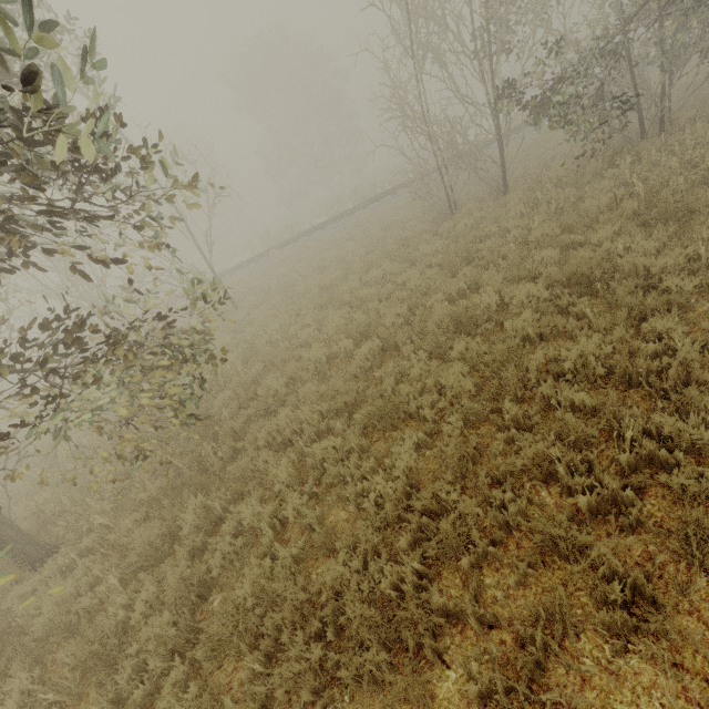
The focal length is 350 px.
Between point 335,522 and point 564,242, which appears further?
point 564,242

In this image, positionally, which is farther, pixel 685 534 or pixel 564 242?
pixel 564 242

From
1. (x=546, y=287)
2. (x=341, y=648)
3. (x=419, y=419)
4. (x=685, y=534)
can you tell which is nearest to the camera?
(x=685, y=534)

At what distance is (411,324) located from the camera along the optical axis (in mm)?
7816

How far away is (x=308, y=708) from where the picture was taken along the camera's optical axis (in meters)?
3.24

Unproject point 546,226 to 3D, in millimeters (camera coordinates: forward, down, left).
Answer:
(8141, -2938, -4414)

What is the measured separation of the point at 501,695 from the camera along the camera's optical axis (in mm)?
2553

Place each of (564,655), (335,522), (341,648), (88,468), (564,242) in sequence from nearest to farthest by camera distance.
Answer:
(564,655)
(341,648)
(335,522)
(564,242)
(88,468)

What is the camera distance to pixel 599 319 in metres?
5.57

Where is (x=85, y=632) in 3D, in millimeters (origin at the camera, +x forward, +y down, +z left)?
(4438, 3474, 3363)

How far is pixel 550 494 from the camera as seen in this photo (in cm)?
387

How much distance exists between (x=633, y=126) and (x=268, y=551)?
1687 cm

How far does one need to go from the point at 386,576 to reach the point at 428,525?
0.70 meters

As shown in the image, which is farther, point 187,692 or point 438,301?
point 438,301

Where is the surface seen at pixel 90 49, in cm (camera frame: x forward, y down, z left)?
(173, -149, 129)

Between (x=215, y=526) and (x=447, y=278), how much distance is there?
736cm

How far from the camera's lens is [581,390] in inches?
177

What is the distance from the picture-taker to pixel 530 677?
9.15 ft

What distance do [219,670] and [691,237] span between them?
30.1 ft

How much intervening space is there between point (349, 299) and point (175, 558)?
7733 millimetres

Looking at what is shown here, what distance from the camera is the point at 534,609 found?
2.92 m
